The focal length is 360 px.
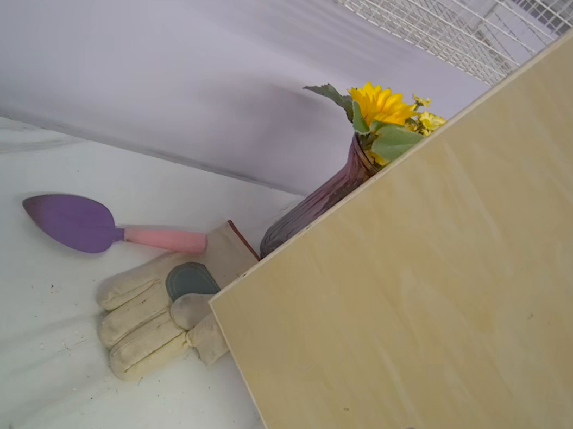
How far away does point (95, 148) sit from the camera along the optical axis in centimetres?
47.7

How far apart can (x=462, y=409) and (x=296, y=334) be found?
0.114 metres

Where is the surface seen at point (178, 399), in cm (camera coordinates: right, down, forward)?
(-11.2, 18.1, 35.0)

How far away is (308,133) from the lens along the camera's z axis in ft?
2.010

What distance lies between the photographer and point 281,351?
0.955ft

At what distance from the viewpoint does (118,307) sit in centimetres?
35.9

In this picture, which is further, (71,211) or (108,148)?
(108,148)

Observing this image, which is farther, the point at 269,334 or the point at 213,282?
the point at 213,282

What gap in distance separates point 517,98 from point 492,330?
0.381 feet

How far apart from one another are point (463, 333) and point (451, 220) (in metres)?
0.063

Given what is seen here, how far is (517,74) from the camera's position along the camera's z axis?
0.712 ft

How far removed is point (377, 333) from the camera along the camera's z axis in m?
0.253

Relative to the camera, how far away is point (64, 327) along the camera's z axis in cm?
32.7

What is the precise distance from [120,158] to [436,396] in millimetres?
454

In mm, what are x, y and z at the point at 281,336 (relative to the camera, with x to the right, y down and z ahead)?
(-5, 93, 291)

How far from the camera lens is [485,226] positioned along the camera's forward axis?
0.731ft

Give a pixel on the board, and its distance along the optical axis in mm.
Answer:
(503, 326), 218 mm
